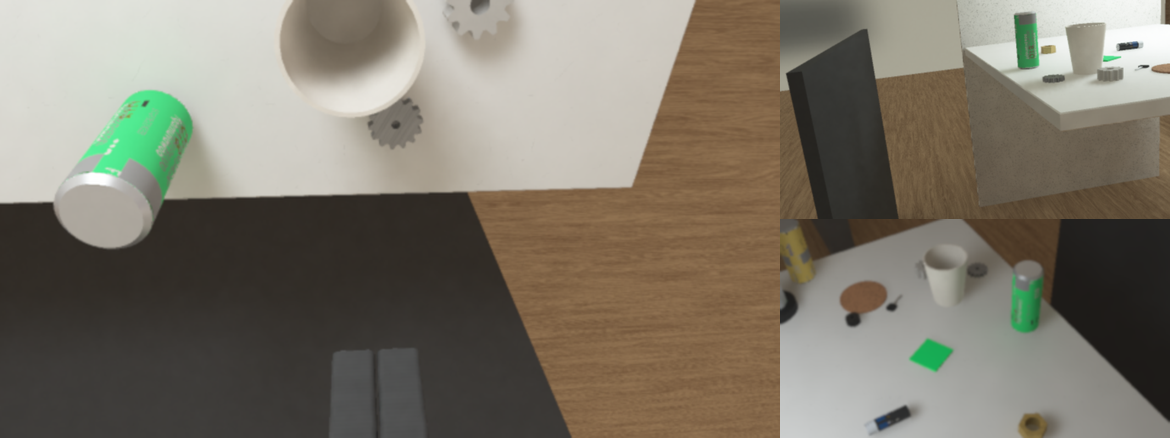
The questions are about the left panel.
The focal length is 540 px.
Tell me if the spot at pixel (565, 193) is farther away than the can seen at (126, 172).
yes
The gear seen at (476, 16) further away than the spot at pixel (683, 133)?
no
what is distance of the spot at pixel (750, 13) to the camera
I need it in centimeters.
111.6 cm
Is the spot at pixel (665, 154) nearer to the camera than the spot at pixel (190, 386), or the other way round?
the spot at pixel (190, 386)
